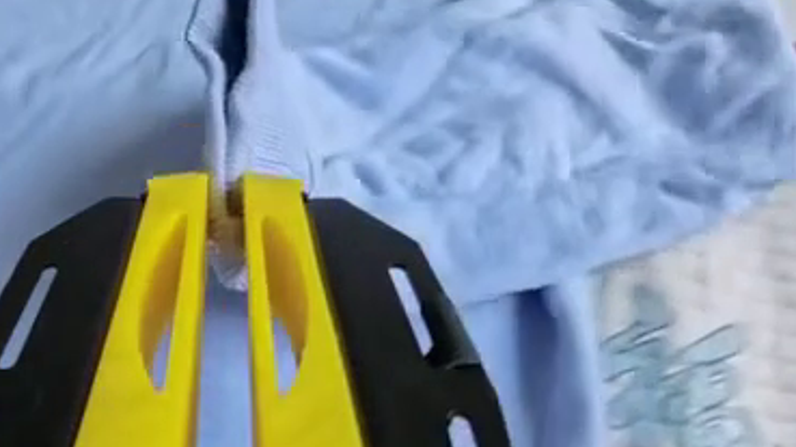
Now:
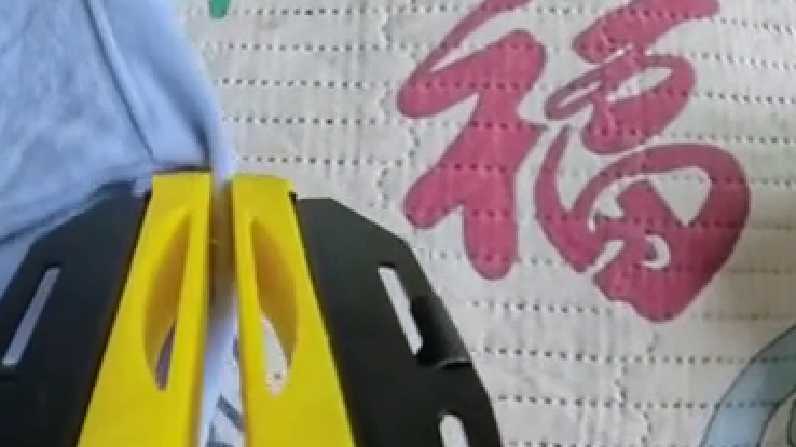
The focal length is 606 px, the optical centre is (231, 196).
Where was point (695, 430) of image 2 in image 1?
out of view
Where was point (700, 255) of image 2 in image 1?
out of view
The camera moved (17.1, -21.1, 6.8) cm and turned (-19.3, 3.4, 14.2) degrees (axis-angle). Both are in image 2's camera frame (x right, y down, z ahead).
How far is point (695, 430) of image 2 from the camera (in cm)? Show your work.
Same point in image 1: out of view, so can't triangulate
Depth by eye ≈ 15.1 cm
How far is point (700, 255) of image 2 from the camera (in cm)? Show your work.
Same point in image 1: out of view, so can't triangulate
Depth by eye ≈ 15.8 cm
